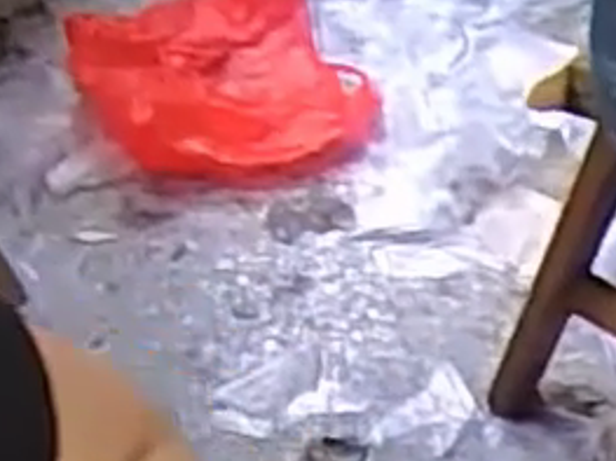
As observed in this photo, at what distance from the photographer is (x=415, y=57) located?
1.56 m

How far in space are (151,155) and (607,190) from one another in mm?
555

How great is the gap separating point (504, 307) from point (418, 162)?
187 mm

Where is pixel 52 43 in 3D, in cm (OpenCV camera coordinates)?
(-28.6, -21.0, 163.2)

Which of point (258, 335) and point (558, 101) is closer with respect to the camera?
point (558, 101)

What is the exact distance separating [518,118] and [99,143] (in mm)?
440

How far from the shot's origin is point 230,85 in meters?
1.56

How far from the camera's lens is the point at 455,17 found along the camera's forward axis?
161.0cm

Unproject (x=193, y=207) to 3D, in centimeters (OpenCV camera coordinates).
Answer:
(-11.7, -2.4, 148.4)

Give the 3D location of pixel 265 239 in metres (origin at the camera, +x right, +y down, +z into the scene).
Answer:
(-0.043, 0.010, 1.469)

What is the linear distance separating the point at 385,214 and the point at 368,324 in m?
0.15

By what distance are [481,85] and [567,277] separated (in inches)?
16.59

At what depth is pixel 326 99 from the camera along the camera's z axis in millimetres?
1533

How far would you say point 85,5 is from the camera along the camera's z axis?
5.451ft

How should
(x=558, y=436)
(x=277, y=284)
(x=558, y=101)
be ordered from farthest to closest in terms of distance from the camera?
(x=277, y=284), (x=558, y=436), (x=558, y=101)

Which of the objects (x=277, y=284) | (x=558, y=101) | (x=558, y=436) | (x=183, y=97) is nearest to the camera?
(x=558, y=101)

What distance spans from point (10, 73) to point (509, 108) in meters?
0.55

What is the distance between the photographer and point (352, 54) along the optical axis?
1.60m

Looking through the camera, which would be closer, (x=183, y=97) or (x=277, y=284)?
(x=277, y=284)

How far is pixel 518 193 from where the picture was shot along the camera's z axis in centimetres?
146.7

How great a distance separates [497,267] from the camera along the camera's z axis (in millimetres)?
1405

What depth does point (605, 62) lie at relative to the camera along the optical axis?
853 mm
